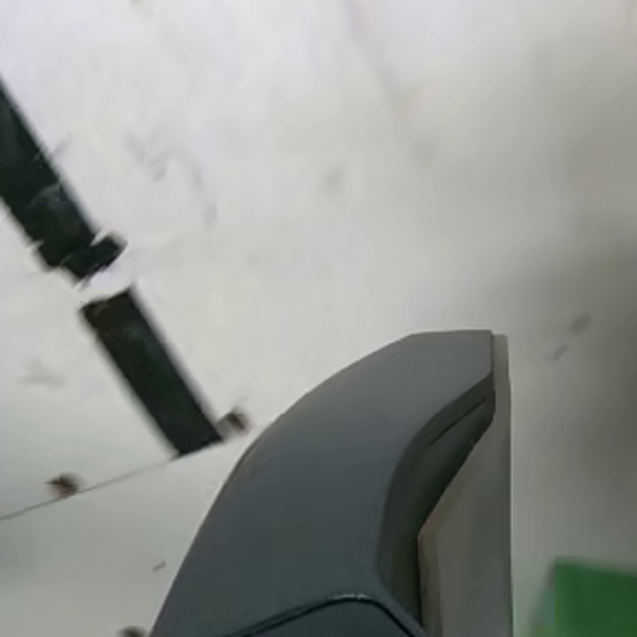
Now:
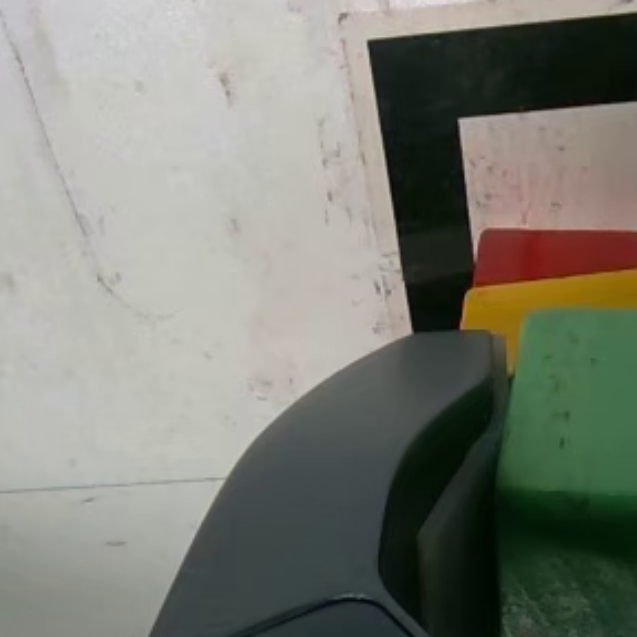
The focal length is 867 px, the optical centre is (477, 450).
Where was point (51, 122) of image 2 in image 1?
[360, 0]
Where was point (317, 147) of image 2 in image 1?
out of view
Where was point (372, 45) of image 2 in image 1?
out of view
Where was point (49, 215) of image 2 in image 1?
[366, 98]
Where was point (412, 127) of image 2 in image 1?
out of view
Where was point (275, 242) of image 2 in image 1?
[580, 62]
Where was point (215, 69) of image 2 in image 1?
out of view
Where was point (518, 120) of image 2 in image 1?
out of view
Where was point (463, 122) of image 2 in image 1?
out of view
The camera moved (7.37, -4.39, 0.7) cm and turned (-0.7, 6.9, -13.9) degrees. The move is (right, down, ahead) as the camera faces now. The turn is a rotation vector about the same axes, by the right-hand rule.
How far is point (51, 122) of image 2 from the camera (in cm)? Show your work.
In image 1: (360, 0)
Lens distortion: small
Corrected for the turn = (360, 0) rotated by (0.7, -6.9, 13.9) degrees = (368, -49)
Shift in x = 368 - 51 = 317 px
Pixels from centre = 368 - 477 = -109 px
Depth = (focal length * move right - pixels from centre * move ahead) / shift = (867 * 7.37 - (-109) * 0.7) / 317 = (6389.79 - (-76.3)) / 317 = 6466.09 / 317 = 20.4 cm
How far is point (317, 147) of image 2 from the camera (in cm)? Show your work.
In image 1: out of view, so can't triangulate
Depth by eye ~ 20.2 cm
